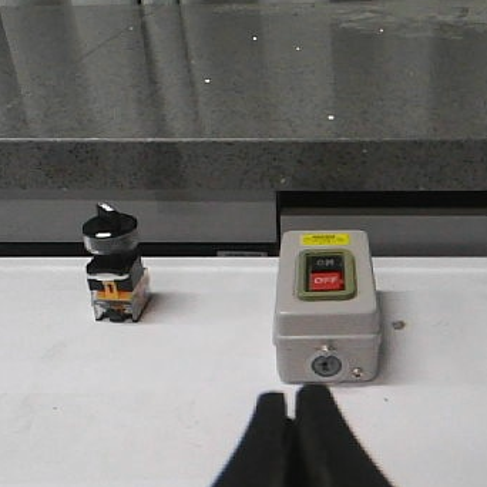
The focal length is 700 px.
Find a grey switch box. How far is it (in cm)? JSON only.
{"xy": [326, 305], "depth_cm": 38.0}
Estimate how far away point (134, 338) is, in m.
0.44
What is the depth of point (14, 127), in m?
0.52
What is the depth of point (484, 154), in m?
0.47
